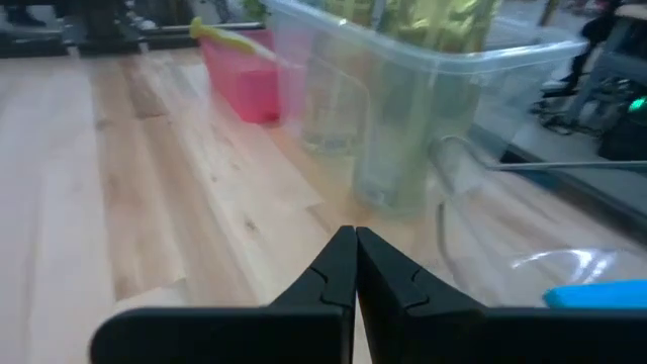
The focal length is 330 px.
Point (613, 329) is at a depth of 35 mm.
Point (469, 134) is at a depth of 265 mm.
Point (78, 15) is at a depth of 524 mm.
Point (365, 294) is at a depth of 86 mm.
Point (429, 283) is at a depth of 66 mm.
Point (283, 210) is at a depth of 282 mm.
